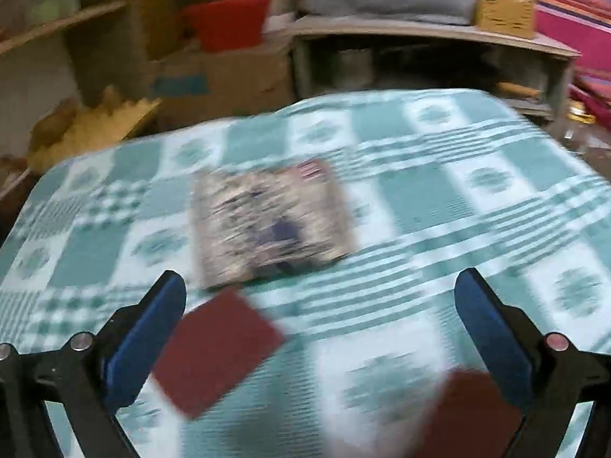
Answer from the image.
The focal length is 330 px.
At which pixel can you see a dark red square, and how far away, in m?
(217, 357), 0.17m

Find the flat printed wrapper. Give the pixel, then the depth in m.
(271, 226), 0.23m

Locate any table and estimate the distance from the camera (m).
(559, 215), 0.25m

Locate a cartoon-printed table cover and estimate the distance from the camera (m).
not in the image

